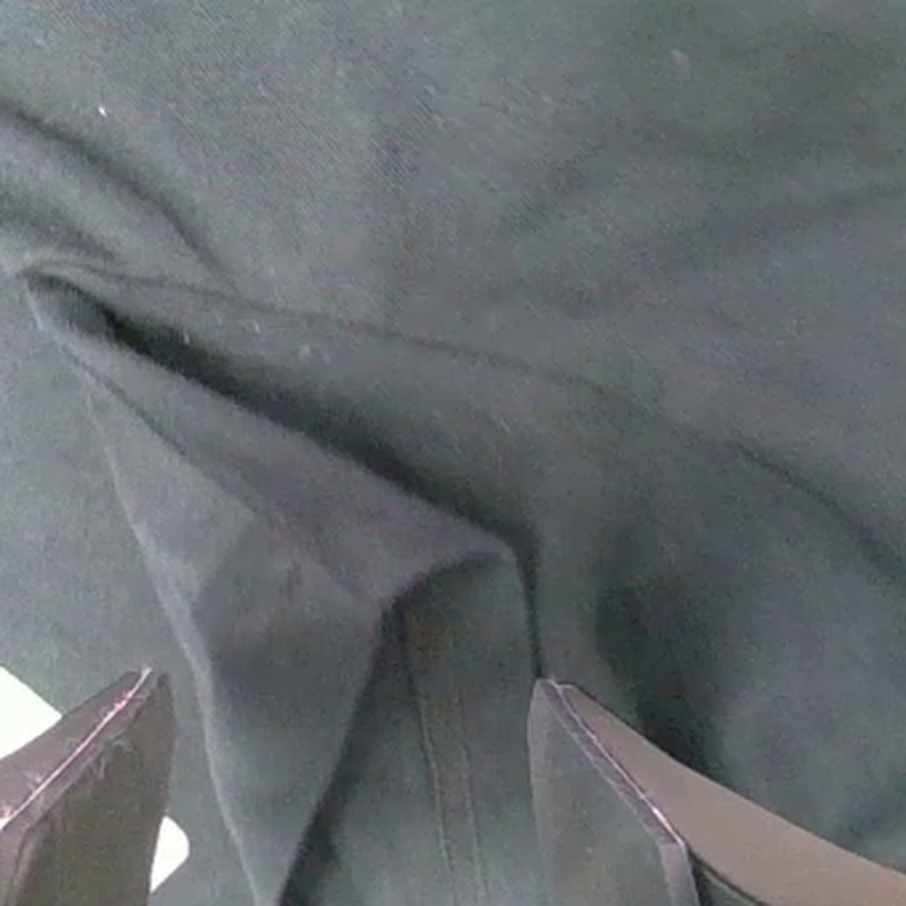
Between saying the black cloth @ (688, 329) is on the photo's right and saying it is on the photo's left, which is the mistake, the first or the second? The second
If only the right half of the picture were blacked out, would the black cloth @ (688, 329) be mostly blacked out too? Yes
If you ran np.flipud on the photo, which side would the white tag @ (1, 715) appear on, left or right? Left
After turning this image 90 degrees to the left, is the white tag @ (1, 715) in the top or bottom half? Bottom
